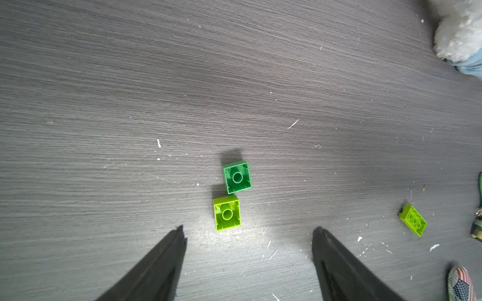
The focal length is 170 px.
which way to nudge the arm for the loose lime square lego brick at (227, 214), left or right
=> left
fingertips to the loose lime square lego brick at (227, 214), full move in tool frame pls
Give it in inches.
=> 0.9 to the left, 3.2 down and 3.6 forward
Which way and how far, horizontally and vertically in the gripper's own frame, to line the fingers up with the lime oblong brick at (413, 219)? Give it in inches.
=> 13.1 to the right and 7.4 down
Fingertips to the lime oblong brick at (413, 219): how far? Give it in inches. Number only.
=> 16.5
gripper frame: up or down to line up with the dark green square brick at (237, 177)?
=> down
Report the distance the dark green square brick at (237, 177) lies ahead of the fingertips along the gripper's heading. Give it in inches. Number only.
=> 4.5
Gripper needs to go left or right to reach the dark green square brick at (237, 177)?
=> left
